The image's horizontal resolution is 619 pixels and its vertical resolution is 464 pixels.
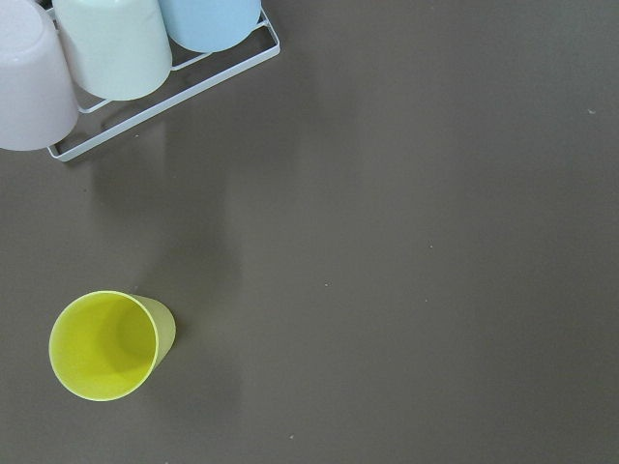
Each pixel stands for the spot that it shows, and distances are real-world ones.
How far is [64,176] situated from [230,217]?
0.504ft

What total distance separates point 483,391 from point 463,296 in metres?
0.083

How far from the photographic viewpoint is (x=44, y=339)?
38.9 centimetres

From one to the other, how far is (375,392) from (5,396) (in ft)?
1.045

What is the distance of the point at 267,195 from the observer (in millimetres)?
404

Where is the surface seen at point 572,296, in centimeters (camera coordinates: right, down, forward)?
(23.5, 5.5, 40.2)

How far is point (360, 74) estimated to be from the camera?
1.367ft

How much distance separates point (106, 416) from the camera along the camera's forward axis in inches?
15.10

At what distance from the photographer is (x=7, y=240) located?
0.396 meters

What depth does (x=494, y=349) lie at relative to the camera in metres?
0.396

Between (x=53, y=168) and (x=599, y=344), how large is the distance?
512mm

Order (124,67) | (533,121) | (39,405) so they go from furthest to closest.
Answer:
(533,121) > (39,405) > (124,67)

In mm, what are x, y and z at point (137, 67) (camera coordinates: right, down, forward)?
(-116, -113, 302)

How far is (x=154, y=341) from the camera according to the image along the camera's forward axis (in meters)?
0.385

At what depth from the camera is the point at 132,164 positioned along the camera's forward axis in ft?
1.326

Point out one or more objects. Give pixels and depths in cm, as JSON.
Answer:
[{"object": "cup rack", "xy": [171, 107], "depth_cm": 41.0}, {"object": "yellow cup", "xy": [104, 344], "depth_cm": 37.0}]

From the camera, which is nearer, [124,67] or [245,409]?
[124,67]

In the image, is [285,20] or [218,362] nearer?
[218,362]
